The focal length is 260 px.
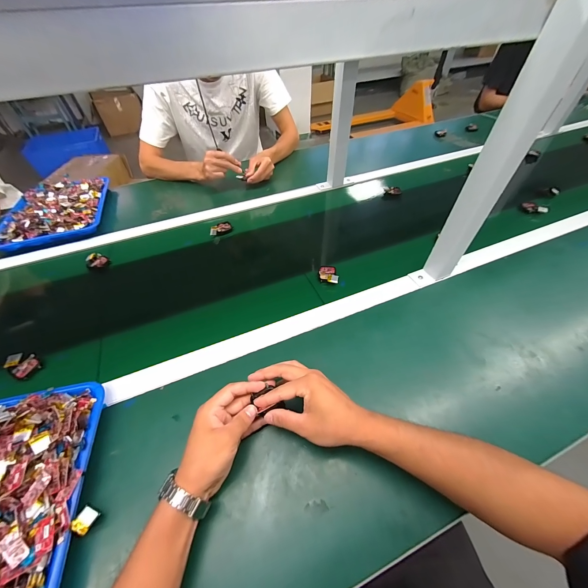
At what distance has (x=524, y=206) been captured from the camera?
2.203 feet

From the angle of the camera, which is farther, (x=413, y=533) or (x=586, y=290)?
(x=586, y=290)

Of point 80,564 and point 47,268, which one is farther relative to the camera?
point 47,268

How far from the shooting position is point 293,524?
30.4 cm

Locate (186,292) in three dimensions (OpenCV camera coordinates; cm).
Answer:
(-33.5, -0.5, 79.3)

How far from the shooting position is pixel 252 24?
0.186 metres

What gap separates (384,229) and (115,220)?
0.870 metres

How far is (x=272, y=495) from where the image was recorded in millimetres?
321

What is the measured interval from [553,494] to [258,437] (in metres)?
0.315

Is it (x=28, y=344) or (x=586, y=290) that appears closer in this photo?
(x=586, y=290)

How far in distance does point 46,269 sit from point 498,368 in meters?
1.379

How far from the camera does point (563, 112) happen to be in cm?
86.9

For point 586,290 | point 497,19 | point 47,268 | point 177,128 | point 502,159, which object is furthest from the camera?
point 47,268

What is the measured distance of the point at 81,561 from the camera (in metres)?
0.277

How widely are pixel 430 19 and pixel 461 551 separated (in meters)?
0.738

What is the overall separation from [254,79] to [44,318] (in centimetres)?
119.1

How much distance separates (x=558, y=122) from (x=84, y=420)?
1522 mm

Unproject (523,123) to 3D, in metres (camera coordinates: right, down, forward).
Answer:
(0.286, -0.213, 0.322)

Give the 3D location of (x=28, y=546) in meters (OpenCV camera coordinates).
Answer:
(-0.277, 0.262, 0.268)

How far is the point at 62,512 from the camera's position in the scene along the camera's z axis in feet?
0.926

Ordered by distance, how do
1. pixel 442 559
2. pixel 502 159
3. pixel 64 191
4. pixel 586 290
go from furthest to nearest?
1. pixel 64 191
2. pixel 586 290
3. pixel 442 559
4. pixel 502 159

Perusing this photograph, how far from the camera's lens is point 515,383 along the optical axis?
15.52 inches

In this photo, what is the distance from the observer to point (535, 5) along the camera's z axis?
26.5 centimetres
